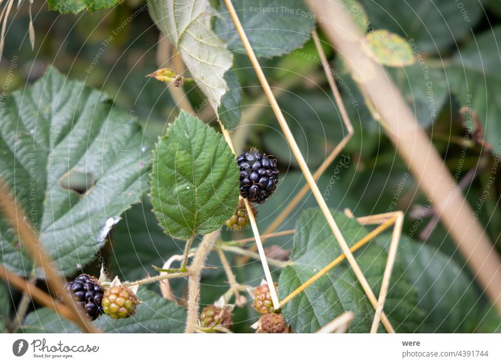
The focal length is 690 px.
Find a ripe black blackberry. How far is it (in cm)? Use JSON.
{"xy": [257, 176], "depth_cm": 23.1}
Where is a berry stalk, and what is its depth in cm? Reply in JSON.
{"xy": [196, 279], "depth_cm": 23.7}
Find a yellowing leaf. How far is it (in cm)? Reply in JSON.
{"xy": [388, 49], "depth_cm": 31.1}
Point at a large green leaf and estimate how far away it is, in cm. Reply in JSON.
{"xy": [138, 323], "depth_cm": 25.0}
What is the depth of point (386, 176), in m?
0.354
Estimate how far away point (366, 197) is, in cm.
34.6
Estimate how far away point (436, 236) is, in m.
0.329
